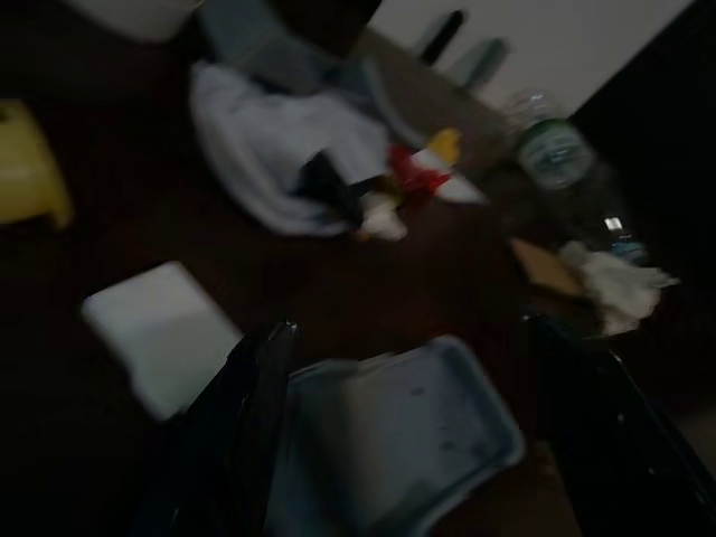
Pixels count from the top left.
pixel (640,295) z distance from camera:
38.5 centimeters
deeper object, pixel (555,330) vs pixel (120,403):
Pixel (120,403)
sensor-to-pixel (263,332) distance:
9.5 centimeters
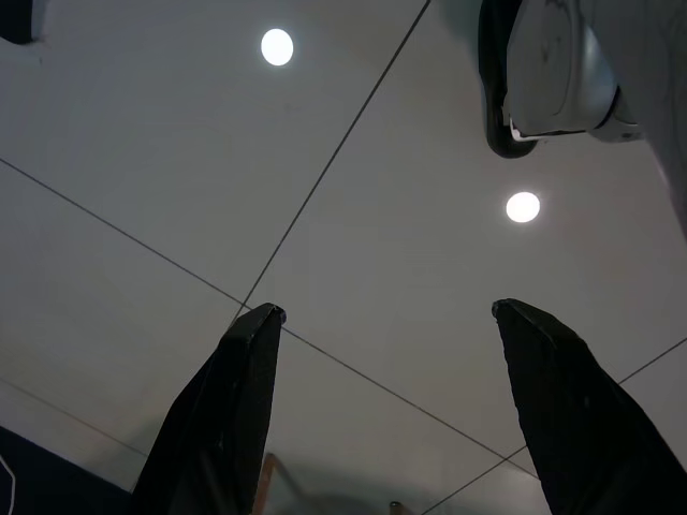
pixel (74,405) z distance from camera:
95.5 centimeters
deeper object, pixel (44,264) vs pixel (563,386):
Pixel (44,264)
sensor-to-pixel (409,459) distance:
89.1 centimeters
